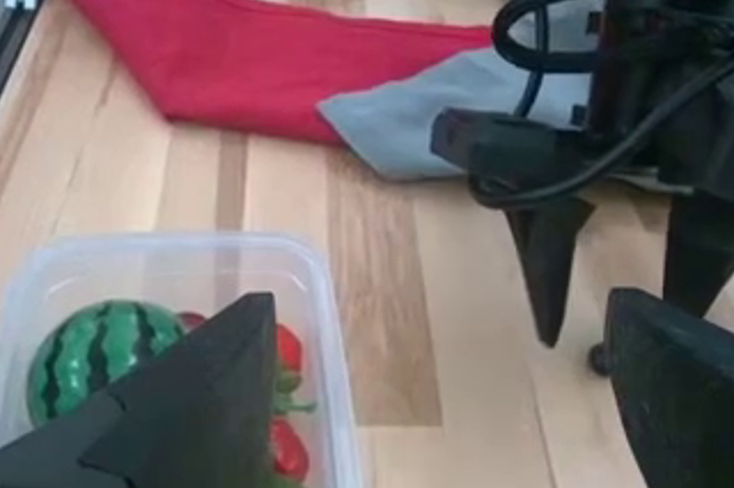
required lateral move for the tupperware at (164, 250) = left
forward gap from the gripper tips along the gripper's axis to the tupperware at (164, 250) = 0.172 m
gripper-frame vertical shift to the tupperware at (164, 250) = 0.070 m down
